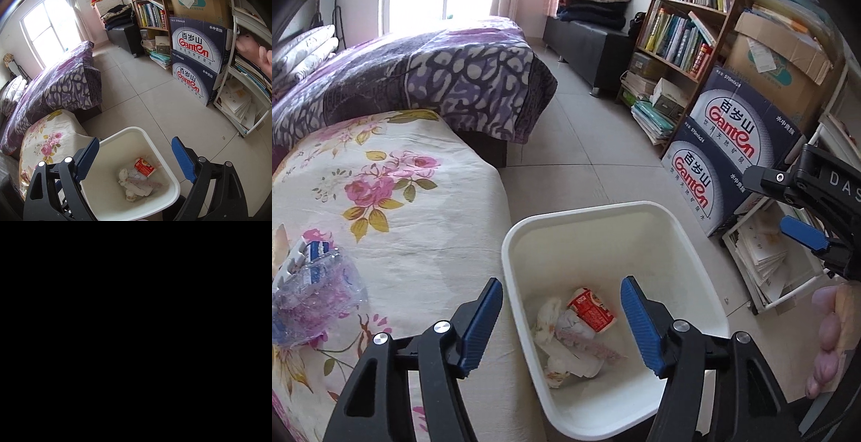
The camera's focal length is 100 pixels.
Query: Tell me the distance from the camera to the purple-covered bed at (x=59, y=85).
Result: Roughly 43.6cm from the viewpoint.
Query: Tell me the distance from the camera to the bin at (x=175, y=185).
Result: Roughly 16.6cm from the viewpoint.
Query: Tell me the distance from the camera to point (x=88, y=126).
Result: Roughly 66.2cm from the viewpoint.
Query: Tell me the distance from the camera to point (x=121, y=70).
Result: Roughly 100.4cm from the viewpoint.
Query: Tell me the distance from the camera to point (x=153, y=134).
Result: Roughly 53.3cm from the viewpoint.
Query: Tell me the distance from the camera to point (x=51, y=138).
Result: Roughly 32.4cm from the viewpoint.
